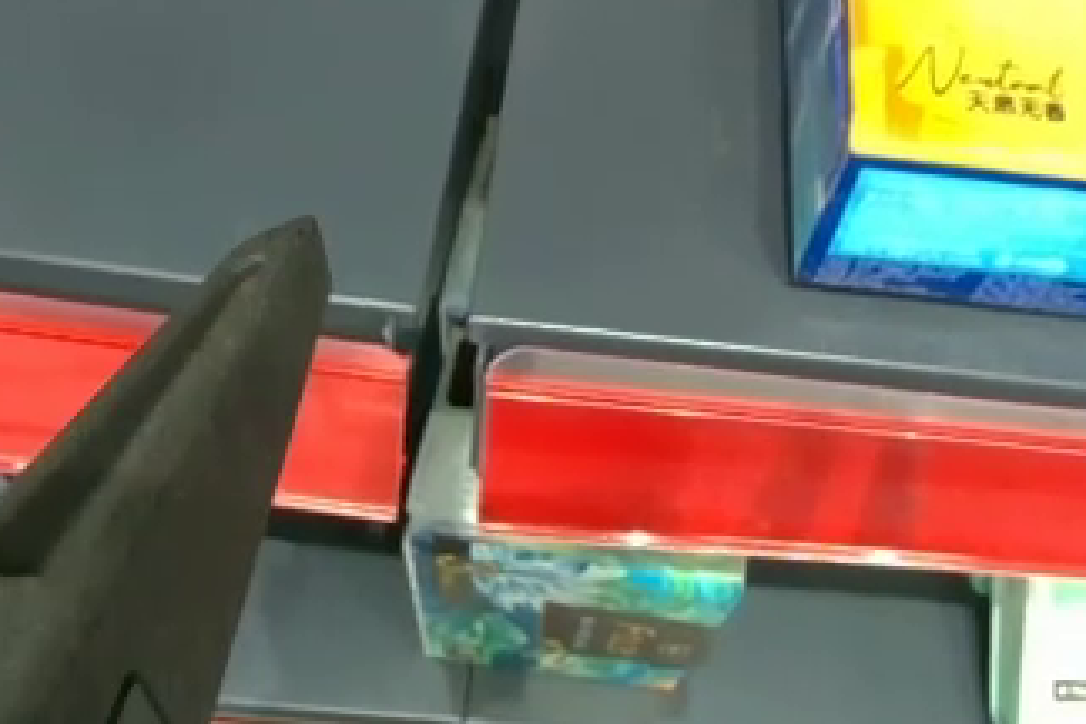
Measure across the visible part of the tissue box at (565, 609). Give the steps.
Physical size ≈ 14.2 cm
Edges: (414, 593), (717, 625)
Apparent size = √((717 − 414)² + (625 − 593)²) = 305 px
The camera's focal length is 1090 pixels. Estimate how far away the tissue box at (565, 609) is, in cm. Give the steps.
Distance from the camera = focal length × physical size ÷ apparent size = 1090 × 14.2 ÷ 305 = 50.7 cm
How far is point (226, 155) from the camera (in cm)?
23.5
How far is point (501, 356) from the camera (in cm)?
22.7
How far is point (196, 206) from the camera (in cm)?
22.7
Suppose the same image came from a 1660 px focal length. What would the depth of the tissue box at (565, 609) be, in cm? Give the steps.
Distance from the camera = focal length × physical size ÷ apparent size = 1660 × 14.2 ÷ 305 = 77.3 cm
